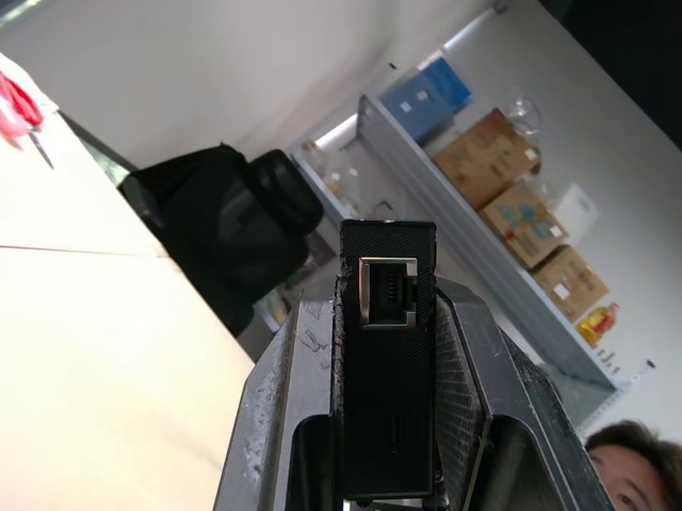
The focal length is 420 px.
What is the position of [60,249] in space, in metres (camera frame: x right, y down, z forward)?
(-0.244, -0.007, 0.362)

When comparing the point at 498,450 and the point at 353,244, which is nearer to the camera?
the point at 498,450

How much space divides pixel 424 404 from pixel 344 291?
0.093ft

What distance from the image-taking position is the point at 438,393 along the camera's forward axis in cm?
8.7

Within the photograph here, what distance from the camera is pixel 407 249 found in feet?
0.294

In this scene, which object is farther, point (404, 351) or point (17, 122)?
point (17, 122)

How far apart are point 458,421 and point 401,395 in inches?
0.72

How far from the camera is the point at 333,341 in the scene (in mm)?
72

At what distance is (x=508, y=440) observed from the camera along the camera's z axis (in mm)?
61

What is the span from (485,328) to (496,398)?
0.016 meters

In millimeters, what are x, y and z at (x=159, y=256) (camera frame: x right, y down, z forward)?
(-265, -2, 610)

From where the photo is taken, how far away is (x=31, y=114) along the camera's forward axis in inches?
18.93

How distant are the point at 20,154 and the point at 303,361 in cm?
48.9

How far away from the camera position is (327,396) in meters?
0.061

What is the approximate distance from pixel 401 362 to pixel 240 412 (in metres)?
0.036

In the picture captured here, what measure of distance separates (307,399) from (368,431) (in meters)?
0.031

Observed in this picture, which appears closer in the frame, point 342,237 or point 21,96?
point 342,237

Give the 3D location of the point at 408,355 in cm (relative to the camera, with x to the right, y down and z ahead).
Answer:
(1.4, 2.0, 8.7)

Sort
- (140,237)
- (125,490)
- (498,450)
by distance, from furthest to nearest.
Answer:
(140,237) → (125,490) → (498,450)

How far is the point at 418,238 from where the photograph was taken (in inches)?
3.53

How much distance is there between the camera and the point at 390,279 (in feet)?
0.290

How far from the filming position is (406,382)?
8.7 centimetres

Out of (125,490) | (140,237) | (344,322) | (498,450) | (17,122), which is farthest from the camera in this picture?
(140,237)
